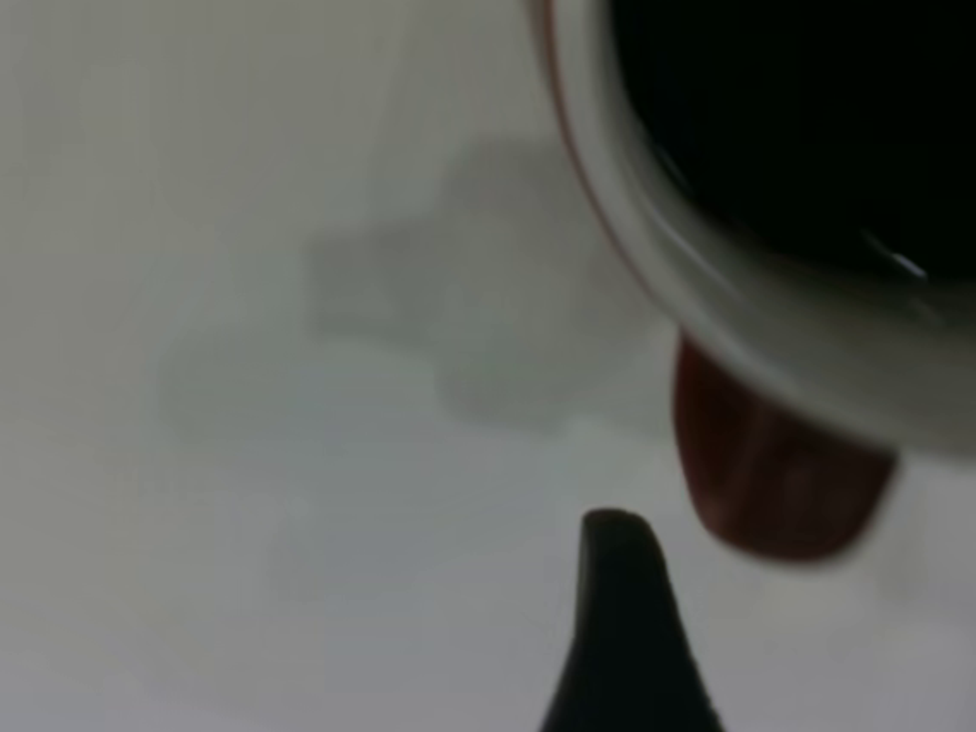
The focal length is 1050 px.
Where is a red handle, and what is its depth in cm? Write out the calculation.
Position in the image: (769, 474)
Edges: (674, 424), (863, 529)
Size in pixels = √((863 - 674)² + (529 - 424)²) = 216 px
Physical size ≈ 4.5 cm
Distance = focal length × physical size / size in pixels = 1050 × 4.5 / 216 = 21.9 cm
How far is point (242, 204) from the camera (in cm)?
21.0
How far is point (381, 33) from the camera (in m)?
0.189
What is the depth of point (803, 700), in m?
0.243
